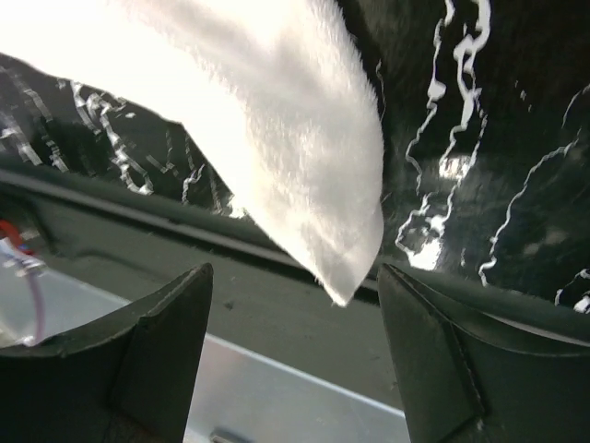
Q1. What's the left-right separation from the fingertips to the towel at [263, 78] (inches)?
A1. left: 0.6 inches

Q2. Checking: how far is the towel at [263, 78] from my camera right now (inches)?
A2. 6.7 inches

